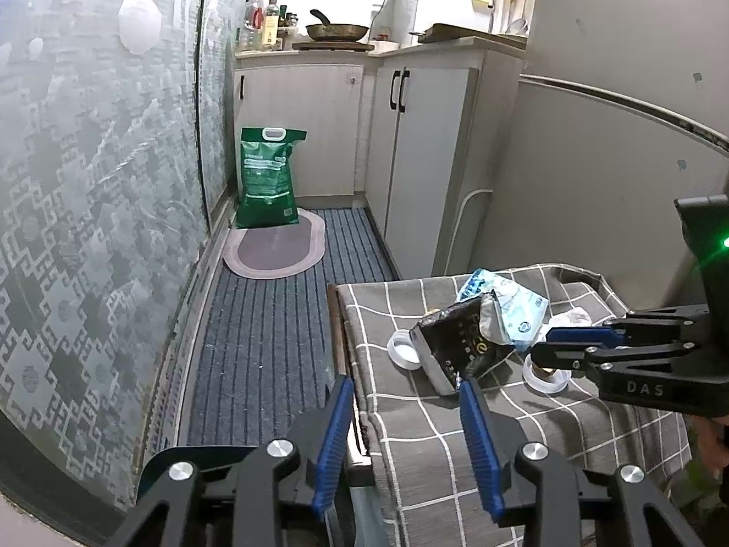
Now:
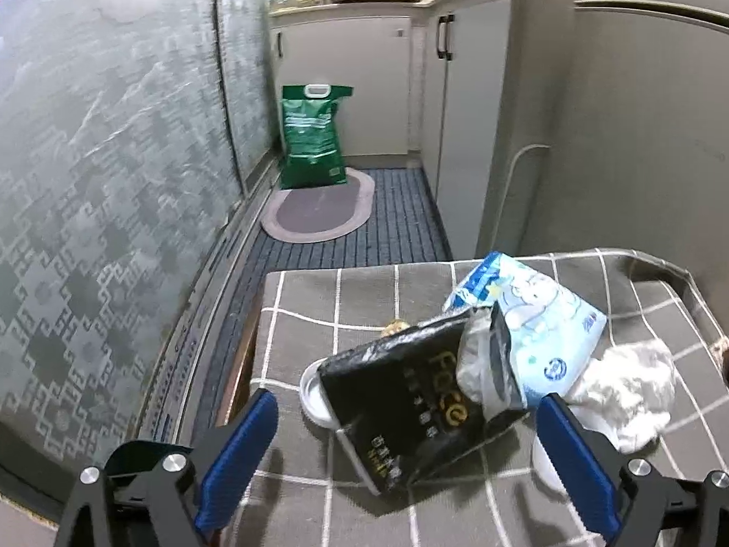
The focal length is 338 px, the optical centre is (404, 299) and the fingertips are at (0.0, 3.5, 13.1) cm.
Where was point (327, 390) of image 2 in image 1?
[423, 334]
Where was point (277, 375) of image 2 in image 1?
[373, 341]
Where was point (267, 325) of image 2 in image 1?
[356, 314]
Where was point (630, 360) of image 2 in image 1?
[564, 321]
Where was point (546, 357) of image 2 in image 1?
[518, 322]
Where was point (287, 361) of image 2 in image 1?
[374, 334]
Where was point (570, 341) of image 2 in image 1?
[529, 312]
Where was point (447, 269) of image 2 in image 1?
[451, 280]
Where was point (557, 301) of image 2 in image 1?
[519, 293]
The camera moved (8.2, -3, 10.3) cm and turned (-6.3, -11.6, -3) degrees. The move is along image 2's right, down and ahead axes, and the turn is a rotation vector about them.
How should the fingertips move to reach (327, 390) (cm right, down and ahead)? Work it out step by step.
Same point in image 1: (423, 334)
Lens distortion: small
With the camera's turn undone = (423, 334) rotated by (6.3, 11.6, 3) degrees = (492, 300)
Parallax in x = 492 - 327 = 165 px
Pixels from centre = 492 - 404 = 88 px
Depth = (focal length * move right - pixels from centre * move ahead) / parallax = (338 * 8.2 - 88 * 10.3) / 165 = (2771.6 - 906.4) / 165 = 1865.2 / 165 = 11.3 cm
Right of the camera: about -2.7 cm
Down from the camera: about 3.2 cm
Offset = (right, down, depth) - fingertips = (-2.7, 3.2, 11.3) - (0.0, 3.5, 13.1) = (-2.7, -0.3, -1.8) cm
Would closing now pinch that exact spot? maybe
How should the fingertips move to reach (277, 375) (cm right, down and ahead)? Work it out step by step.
Same point in image 1: (373, 341)
Lens distortion: small
With the camera's turn undone = (373, 341) rotated by (6.3, 11.6, 3) degrees = (441, 304)
Parallax in x = 441 - 277 = 164 px
Pixels from centre = 441 - 404 = 37 px
Depth = (focal length * move right - pixels from centre * move ahead) / parallax = (338 * 8.2 - 37 * 10.3) / 164 = (2771.6 - 381.1) / 164 = 2390.5 / 164 = 14.6 cm
Right of the camera: about -5.9 cm
Down from the camera: about 3.5 cm
Offset = (right, down, depth) - fingertips = (-5.9, 3.5, 14.6) - (0.0, 3.5, 13.1) = (-5.9, 0.0, 1.5) cm
Would closing now pinch that exact spot? no
